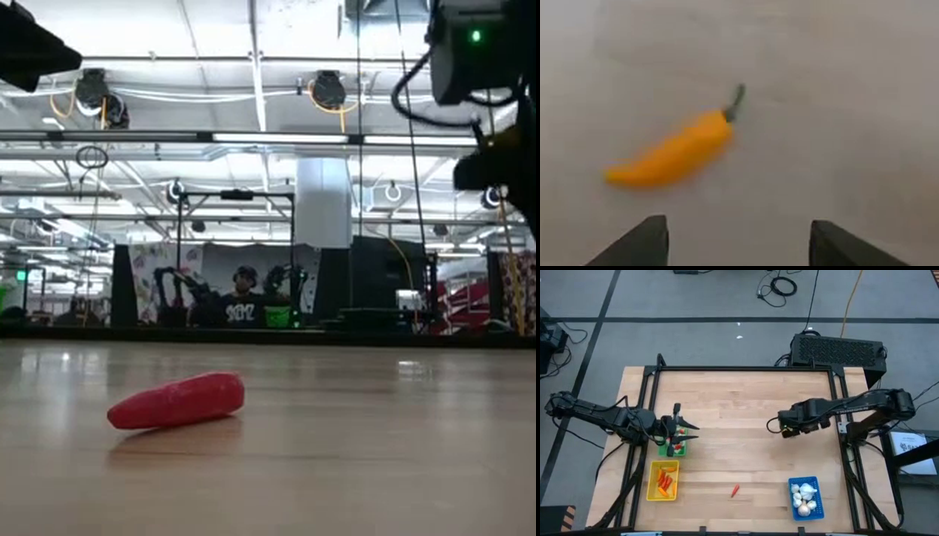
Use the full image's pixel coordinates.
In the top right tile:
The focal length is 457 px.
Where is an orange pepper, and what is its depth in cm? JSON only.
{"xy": [675, 148], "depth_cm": 17.0}
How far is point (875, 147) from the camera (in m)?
0.185
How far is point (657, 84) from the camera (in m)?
0.172
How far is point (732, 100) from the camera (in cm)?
17.6
